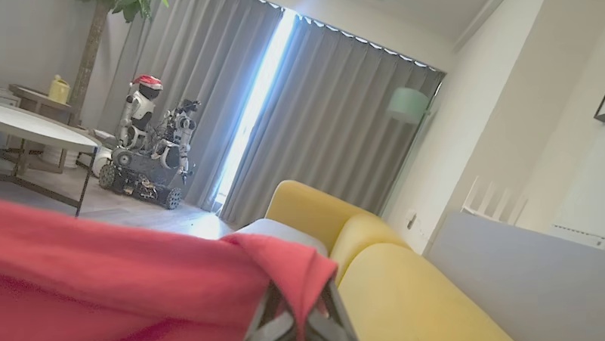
What depth does the camera see the surface at [193, 27] at? In m, please. No need to be exact.
Answer:
About 3.9 metres
Which would the camera see as farther away: the surface at [409, 67] or the surface at [456, 248]?
Answer:
The surface at [409, 67]
Depth of the surface at [1, 48] from the viewer? In m, please. No need to be exact.
Answer:
About 2.6 metres
Find the depth of the surface at [489, 143]. In m, please. No need to be exact.
Answer:
About 1.7 metres
what is distance of the surface at [259, 67] to the camera
In m, please. No need to be exact.
Answer:
About 3.8 metres
